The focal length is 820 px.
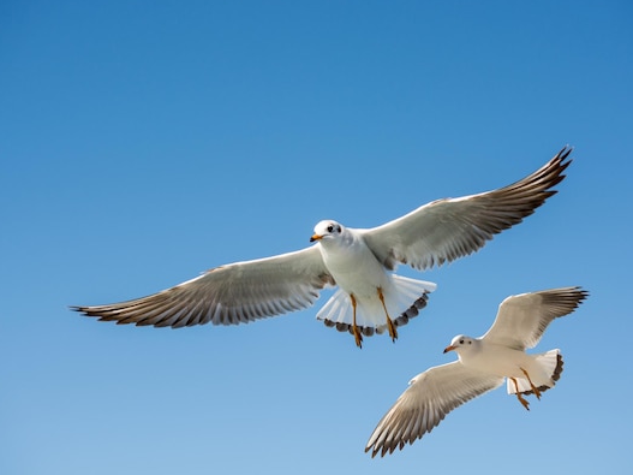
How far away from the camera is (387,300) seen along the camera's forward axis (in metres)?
8.82

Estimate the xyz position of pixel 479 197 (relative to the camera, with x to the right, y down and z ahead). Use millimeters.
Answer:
(1602, -389, 8036)

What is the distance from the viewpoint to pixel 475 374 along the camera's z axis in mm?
9613

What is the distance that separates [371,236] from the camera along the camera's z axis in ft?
27.9

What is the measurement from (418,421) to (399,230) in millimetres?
2602

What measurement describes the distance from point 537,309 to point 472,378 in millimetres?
1350

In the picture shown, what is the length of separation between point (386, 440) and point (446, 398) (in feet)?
2.86

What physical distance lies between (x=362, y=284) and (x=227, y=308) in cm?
160

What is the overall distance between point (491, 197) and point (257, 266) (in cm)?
256

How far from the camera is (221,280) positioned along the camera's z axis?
8.85m

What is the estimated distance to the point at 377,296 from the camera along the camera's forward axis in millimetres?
8788

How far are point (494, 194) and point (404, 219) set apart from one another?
3.01 feet

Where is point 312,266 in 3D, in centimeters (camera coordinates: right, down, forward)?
(-4, 32, 899)

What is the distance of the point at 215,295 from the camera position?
29.7 ft

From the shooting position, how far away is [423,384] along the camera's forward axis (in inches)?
378

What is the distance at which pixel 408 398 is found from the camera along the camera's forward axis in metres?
9.70

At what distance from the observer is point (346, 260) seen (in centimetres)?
821

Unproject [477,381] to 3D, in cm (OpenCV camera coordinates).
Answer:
(191, 171, 972)
